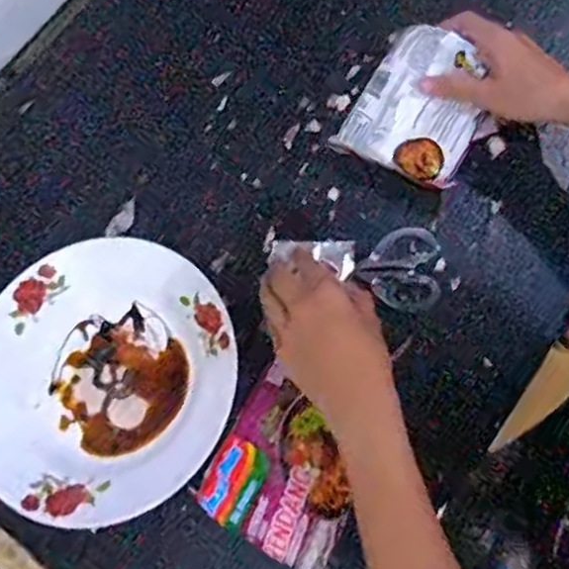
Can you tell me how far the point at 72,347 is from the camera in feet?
1.844

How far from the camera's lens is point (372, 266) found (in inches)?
21.16

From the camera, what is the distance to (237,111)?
593 millimetres

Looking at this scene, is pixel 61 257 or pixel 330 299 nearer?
pixel 330 299

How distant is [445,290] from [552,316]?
3.42 inches

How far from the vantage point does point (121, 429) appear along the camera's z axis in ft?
1.771

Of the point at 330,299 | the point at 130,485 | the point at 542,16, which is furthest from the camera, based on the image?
the point at 542,16

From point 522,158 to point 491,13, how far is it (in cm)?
15.3

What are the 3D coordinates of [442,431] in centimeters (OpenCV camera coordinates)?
(12.2, 11.0, 51.2)

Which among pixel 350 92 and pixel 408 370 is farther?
pixel 350 92

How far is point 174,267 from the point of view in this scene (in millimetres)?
534

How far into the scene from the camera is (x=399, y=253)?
0.539 metres

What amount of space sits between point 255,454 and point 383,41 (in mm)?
369

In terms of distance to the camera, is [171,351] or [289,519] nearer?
[289,519]

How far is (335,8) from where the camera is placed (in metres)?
0.599

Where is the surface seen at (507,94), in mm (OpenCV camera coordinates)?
(169, -144, 480)

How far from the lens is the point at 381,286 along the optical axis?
53.4 cm

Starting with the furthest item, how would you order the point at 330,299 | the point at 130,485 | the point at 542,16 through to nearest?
the point at 542,16 → the point at 130,485 → the point at 330,299

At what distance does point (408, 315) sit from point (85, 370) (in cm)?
25.6

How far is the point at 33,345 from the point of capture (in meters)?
0.560

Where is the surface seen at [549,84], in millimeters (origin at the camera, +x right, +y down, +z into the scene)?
(194, -146, 460)

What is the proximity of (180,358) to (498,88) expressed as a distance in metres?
0.321

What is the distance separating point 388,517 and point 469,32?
1.170 ft
